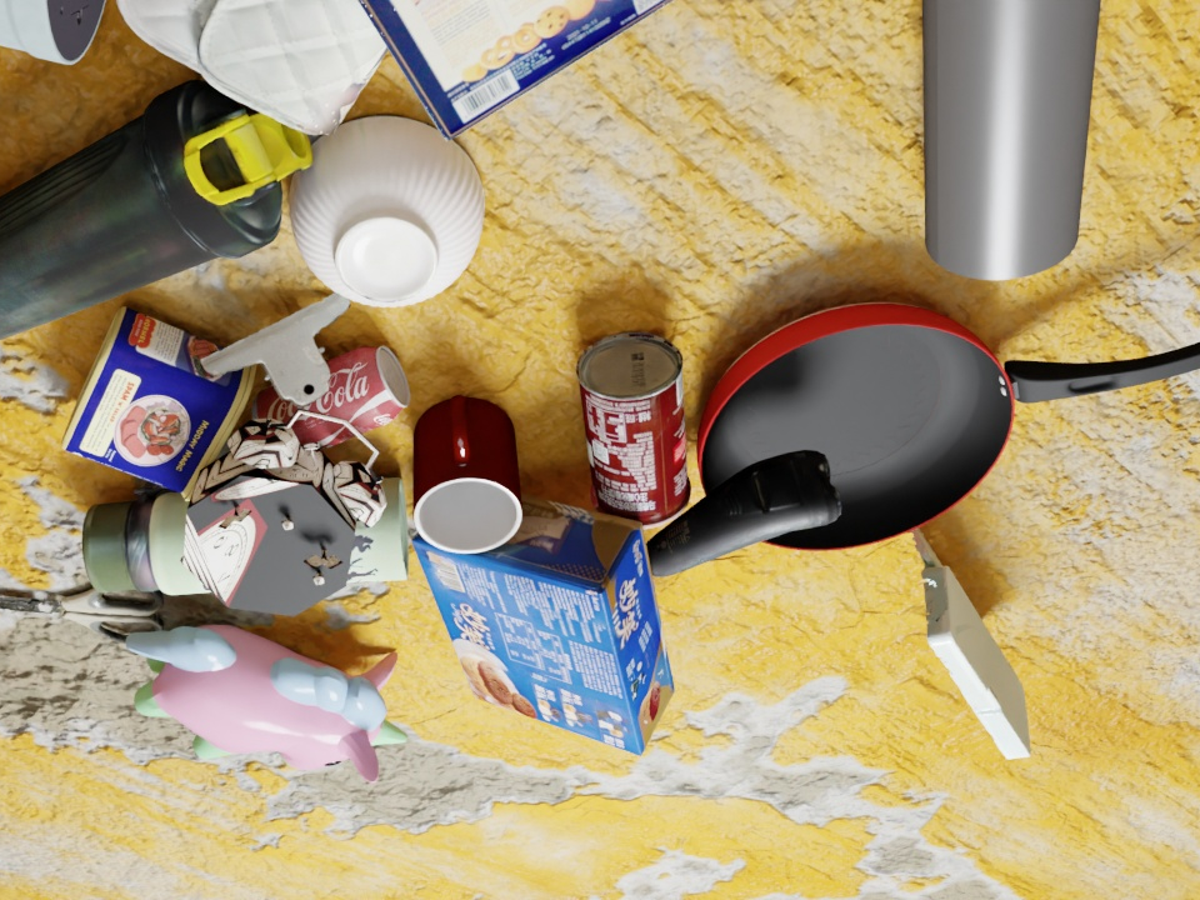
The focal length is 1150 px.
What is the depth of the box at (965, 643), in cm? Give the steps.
Opposite edges: (916, 529), (1026, 757)
Actual size across the view ≈ 19.6 cm
Size in the image = sqrt((1026 - 916)^2 + (757 - 529)^2) = 253 px
Depth = focal length * actual size / size in the image = 1150 * 19.6 / 253 = 89.1 cm
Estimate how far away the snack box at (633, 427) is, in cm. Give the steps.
Opposite edges: (624, 333), (650, 524)
Actual size across the view ≈ 13.1 cm
Size in the image = sqrt((650 - 624)^2 + (524 - 333)^2) = 193 px
Depth = focal length * actual size / size in the image = 1150 * 13.1 / 193 = 78.1 cm
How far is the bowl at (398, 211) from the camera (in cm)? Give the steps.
Opposite edges: (289, 211), (484, 211)
Actual size across the view ≈ 11.4 cm
Size in the image = 484 - 289 = 195 px
Depth = focal length * actual size / size in the image = 1150 * 11.4 / 195 = 67.2 cm
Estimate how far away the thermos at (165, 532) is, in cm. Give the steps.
Opposite edges: (82, 550), (406, 530)
Actual size across the view ≈ 23.6 cm
Size in the image = sqrt((406 - 82)^2 + (550 - 530)^2) = 325 px
Depth = focal length * actual size / size in the image = 1150 * 23.6 / 325 = 83.5 cm
